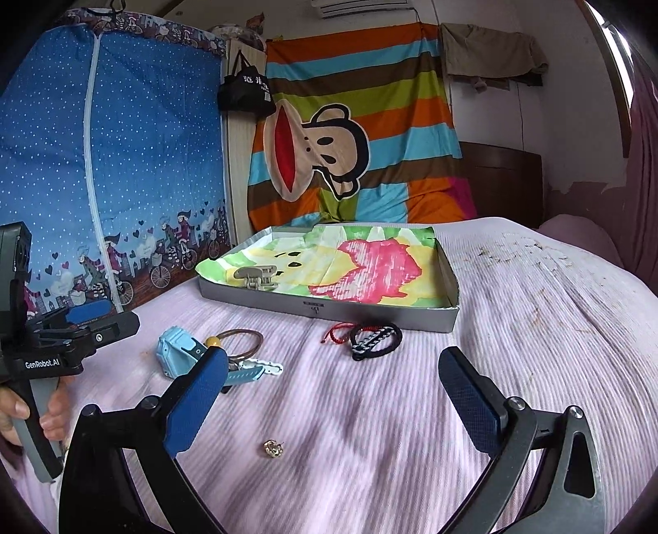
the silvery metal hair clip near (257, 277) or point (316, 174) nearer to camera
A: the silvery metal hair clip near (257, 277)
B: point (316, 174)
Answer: A
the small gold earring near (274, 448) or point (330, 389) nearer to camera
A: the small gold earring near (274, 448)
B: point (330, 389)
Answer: A
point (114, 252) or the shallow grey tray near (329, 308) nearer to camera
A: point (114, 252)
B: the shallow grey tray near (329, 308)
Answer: B
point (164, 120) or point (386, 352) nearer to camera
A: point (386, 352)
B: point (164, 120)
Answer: A
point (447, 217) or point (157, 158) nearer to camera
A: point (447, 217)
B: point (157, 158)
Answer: B
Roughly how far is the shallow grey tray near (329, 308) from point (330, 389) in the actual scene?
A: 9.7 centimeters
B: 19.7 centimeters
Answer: A
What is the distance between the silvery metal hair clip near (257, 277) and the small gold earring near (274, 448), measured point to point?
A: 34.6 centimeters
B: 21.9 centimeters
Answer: B
